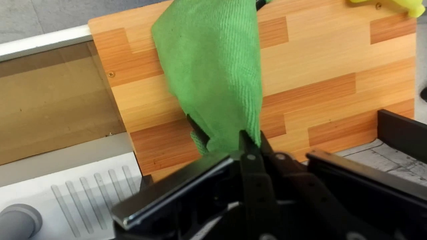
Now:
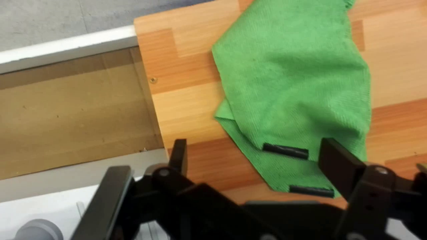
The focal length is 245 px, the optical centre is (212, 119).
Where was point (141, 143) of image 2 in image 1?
[107, 128]
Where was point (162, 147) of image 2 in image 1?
[125, 131]
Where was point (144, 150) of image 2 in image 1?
[110, 134]
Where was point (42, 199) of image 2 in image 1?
[18, 186]
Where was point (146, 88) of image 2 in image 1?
[106, 80]
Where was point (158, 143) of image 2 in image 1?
[122, 127]
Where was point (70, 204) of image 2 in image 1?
[45, 188]
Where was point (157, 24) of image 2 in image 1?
[110, 24]
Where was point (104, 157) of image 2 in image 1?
[72, 144]
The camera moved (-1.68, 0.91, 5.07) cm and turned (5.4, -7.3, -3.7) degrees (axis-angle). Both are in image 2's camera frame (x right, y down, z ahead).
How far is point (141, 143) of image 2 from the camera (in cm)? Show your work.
Match in image 1: (107, 128)
Lens distortion: small
Without the rotation = (107, 128) rotated by (-5.4, 7.3, 3.7) degrees = (141, 145)
Disparity in y = 145 - 143 = 2 px, too small to triangulate
Depth by eye ≈ 36.9 cm
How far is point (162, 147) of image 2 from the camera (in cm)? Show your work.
Match in image 1: (125, 131)
Lens distortion: small
Without the rotation = (125, 131) rotated by (-5.4, 7.3, 3.7) degrees = (157, 149)
Disparity in x = 157 - 162 = -5 px, too small to triangulate
Depth by eye ≈ 37.2 cm
